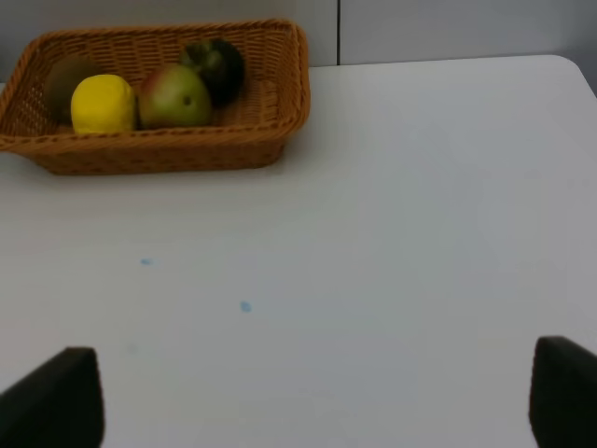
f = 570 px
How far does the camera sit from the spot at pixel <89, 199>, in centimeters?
53.4 cm
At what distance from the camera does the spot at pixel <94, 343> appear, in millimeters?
433 mm
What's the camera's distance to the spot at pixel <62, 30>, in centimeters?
61.8 cm
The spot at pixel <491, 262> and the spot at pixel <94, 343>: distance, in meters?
0.322 m
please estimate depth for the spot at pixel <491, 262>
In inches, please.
18.7 in
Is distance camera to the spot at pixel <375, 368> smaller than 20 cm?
no
